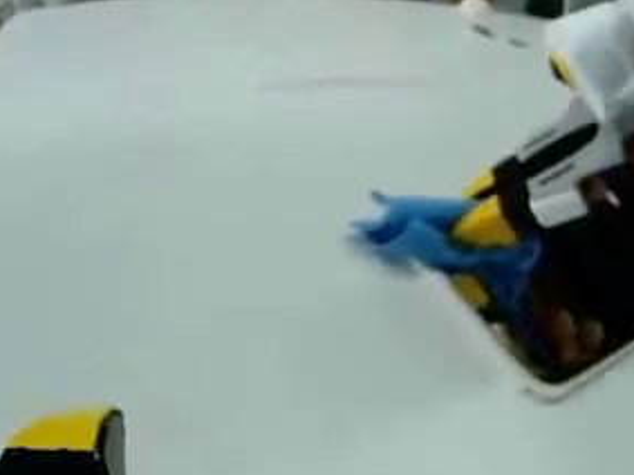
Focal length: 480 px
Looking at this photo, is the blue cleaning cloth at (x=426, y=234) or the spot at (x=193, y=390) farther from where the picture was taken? The blue cleaning cloth at (x=426, y=234).
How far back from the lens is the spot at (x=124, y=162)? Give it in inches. 15.2 in.
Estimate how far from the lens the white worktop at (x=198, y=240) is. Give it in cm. 31.7 cm.
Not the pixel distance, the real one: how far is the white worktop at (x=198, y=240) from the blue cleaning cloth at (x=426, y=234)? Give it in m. 0.152 m.
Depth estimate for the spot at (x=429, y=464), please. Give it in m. 0.203 m.
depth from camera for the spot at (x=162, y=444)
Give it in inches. 7.9 in.
